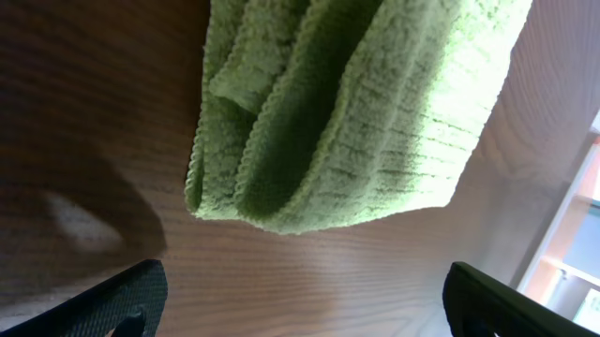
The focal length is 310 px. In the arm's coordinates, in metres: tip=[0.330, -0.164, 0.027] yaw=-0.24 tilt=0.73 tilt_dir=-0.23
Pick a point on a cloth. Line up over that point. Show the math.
Cloth: at (352, 83)
Going straight down, the gripper lands at: (234, 221)
Error right in the picture ≈ 0.014 m
Error up in the picture ≈ 0.058 m
Picture right, in the arm's axes = (cos(yaw), sin(yaw)) = (cos(-0.24), sin(-0.24)) = (0.971, -0.238)
Picture up, in the arm's axes = (-sin(yaw), cos(yaw)) = (0.238, 0.971)
Move = error right × picture right + error up × picture up = 0.014 × (0.971, -0.238) + 0.058 × (0.238, 0.971) = (0.027, 0.053) m
New position = tip + move = (0.330, -0.164) + (0.027, 0.053) = (0.357, -0.111) m
Distance to move = √(0.027² + 0.053²) = 0.059 m
Lined up before the move (within 0.02 m)? 0.059 ≥ 0.02, so no
